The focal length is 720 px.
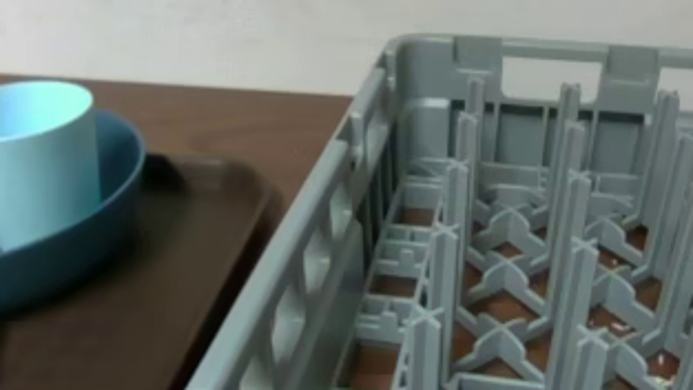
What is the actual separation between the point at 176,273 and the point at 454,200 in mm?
160

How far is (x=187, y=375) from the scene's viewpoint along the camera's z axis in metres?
0.338

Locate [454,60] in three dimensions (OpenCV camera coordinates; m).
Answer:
(0.070, -0.085, 0.459)

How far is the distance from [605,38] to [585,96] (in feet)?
0.352

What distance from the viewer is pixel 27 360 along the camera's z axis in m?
0.347

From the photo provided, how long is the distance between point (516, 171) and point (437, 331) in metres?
0.266

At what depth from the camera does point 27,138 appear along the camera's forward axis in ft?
1.168

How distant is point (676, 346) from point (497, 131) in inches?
7.64

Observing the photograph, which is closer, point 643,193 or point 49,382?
point 49,382

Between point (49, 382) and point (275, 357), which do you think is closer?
point (275, 357)

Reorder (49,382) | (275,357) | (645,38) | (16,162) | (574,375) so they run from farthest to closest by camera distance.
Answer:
(645,38), (16,162), (49,382), (275,357), (574,375)

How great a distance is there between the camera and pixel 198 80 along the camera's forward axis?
0.647 meters

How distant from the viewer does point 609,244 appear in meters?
0.407

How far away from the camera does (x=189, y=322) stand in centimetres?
36.8

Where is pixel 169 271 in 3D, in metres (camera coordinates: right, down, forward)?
(-0.098, 0.043, 0.407)

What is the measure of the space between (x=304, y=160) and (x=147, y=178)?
108mm

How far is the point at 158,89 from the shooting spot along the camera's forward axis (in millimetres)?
646

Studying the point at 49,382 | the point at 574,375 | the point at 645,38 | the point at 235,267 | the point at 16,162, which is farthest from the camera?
the point at 645,38

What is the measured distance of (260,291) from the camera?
0.755 feet

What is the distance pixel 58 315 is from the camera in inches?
14.77

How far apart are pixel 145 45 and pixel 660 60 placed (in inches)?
16.74

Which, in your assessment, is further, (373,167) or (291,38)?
(291,38)

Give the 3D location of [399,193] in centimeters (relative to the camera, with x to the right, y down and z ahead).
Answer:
(3.4, 0.0, 44.9)
